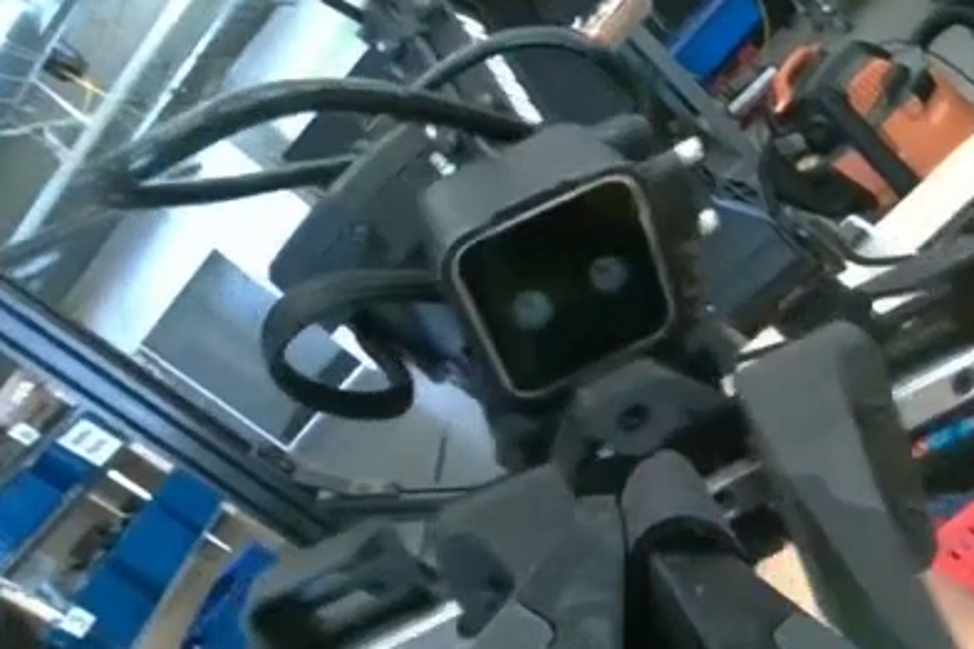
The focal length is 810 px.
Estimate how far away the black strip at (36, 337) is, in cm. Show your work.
Physical size: about 3.9 cm
Endpoints: (20, 363), (53, 313)
Size in pixels = sqrt((53 - 20)^2 + (363 - 313)^2) = 60 px
Depth = focal length * physical size / size in pixels = 810 * 3.9 / 60 = 52.6 cm
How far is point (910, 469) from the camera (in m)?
0.168
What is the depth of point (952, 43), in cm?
215.5
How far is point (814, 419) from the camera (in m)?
0.153
